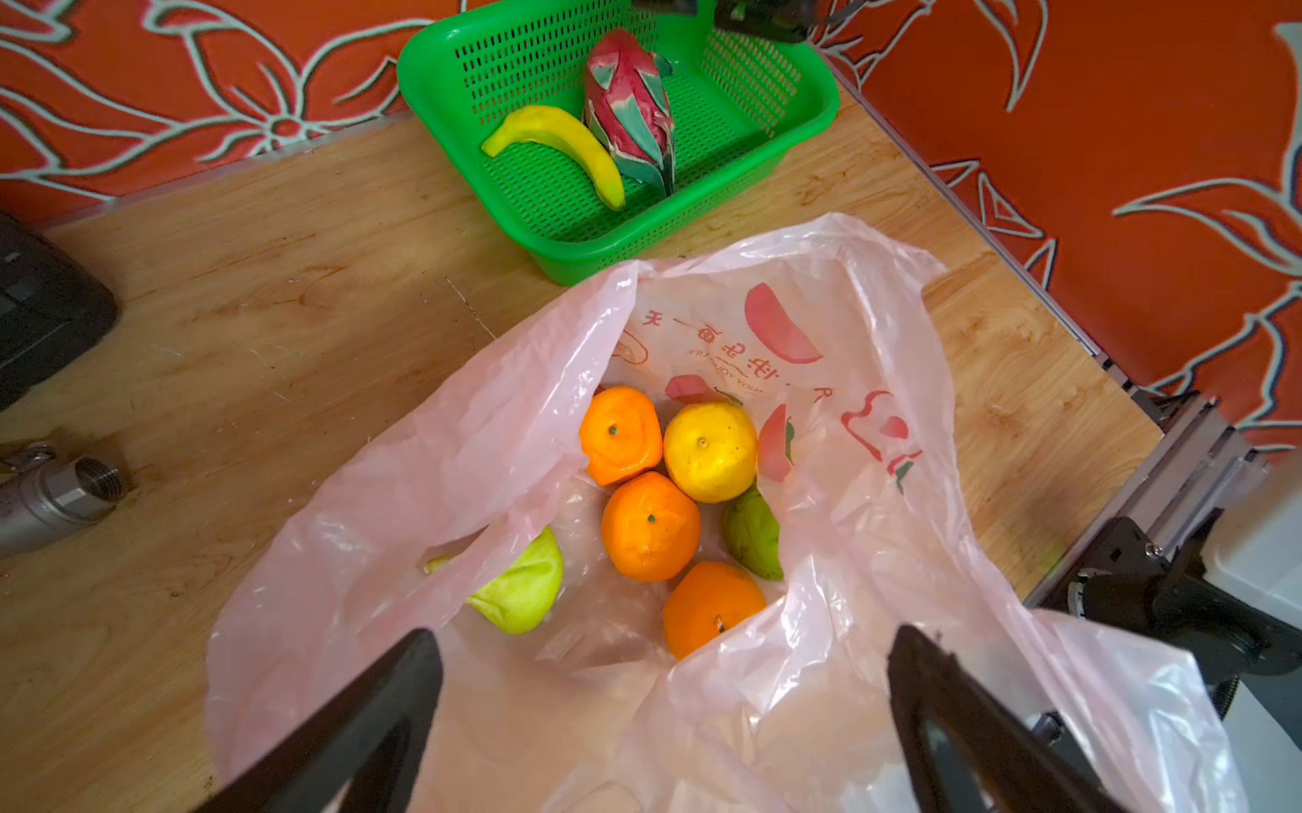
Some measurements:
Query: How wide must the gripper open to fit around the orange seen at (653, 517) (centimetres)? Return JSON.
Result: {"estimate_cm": 7.2}
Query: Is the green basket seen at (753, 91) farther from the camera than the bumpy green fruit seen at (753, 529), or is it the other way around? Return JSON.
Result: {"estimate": "green basket"}
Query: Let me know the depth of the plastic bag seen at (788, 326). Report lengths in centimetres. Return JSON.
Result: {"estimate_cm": 24.9}
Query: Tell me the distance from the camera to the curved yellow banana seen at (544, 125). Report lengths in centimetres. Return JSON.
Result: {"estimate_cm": 47.3}
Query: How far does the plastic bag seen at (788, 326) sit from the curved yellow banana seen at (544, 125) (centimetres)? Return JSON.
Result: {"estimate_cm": 37.1}
